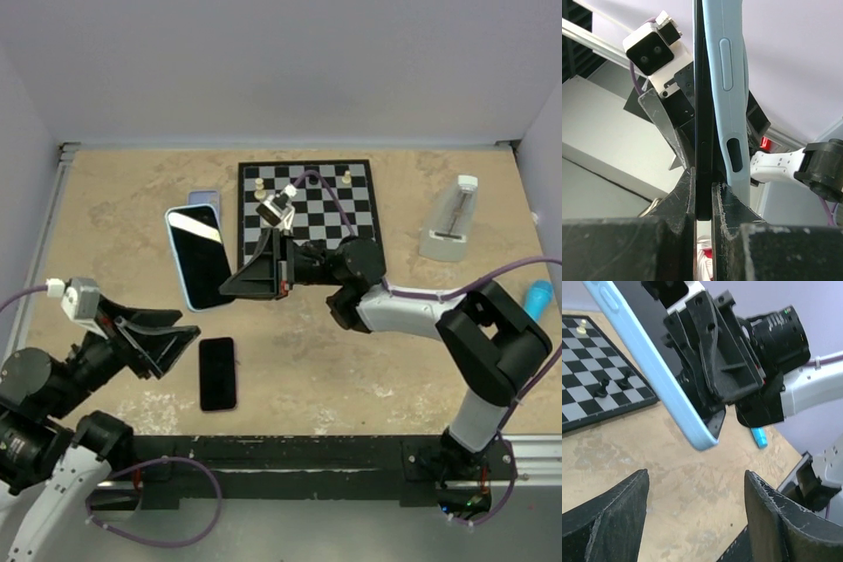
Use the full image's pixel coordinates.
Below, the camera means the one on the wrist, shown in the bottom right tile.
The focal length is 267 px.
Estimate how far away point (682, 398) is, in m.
0.129
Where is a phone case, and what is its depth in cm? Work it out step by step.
Location: (648, 355)
Opposite edges: (640, 368), (660, 355)
Size in the image = √((660 − 640)² + (368 − 355)²) = 24 px
Actual size ≈ 1.1 cm
Depth = focal length × actual size ÷ size in the image = 267 × 1.1 ÷ 24 = 12.2 cm
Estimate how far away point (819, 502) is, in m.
0.549
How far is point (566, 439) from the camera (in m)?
0.452
